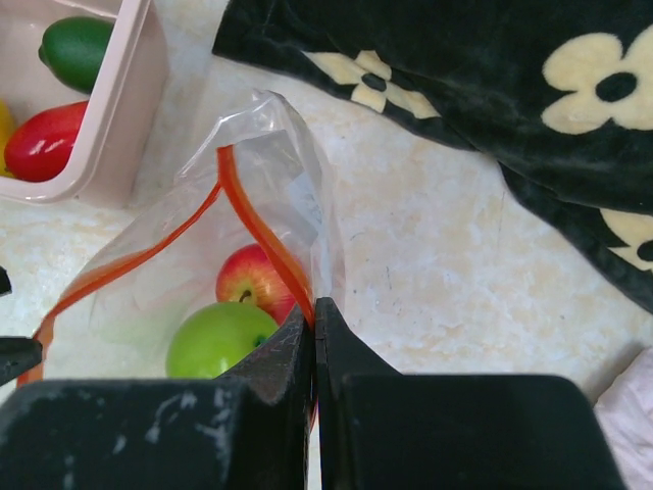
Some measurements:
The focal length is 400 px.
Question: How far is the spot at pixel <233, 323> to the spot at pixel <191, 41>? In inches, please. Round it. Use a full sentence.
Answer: A string stretched from the spot at pixel <233, 323> to the spot at pixel <191, 41> would measure 13 in.

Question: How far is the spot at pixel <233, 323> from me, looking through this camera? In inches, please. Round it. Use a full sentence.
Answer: The range from the camera to the spot at pixel <233, 323> is 11 in.

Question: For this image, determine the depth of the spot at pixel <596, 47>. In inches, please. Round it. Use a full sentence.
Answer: In this image, the depth of the spot at pixel <596, 47> is roughly 11 in.

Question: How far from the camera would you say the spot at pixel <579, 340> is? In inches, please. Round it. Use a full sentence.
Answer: The spot at pixel <579, 340> appears at a camera distance of 17 in.

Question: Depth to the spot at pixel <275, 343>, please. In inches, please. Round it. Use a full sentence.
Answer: From the viewpoint of this photo, the spot at pixel <275, 343> is 4 in away.

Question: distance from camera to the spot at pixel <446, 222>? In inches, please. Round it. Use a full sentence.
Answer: By my estimate, the spot at pixel <446, 222> is 17 in from the camera.

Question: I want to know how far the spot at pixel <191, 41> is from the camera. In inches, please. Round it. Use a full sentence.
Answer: The distance between the lens and the spot at pixel <191, 41> is 17 in.

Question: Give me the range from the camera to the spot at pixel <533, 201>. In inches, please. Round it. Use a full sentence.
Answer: Looking through the camera, the spot at pixel <533, 201> is about 17 in away.

